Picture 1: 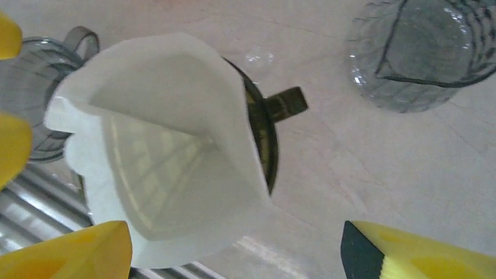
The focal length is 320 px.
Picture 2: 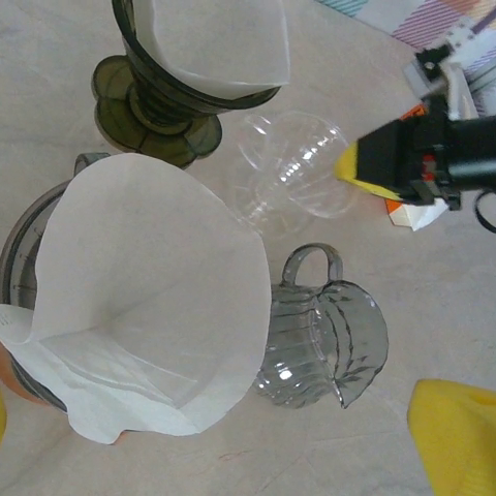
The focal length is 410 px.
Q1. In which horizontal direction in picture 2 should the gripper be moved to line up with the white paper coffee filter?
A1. left

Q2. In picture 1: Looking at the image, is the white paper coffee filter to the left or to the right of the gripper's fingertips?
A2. left

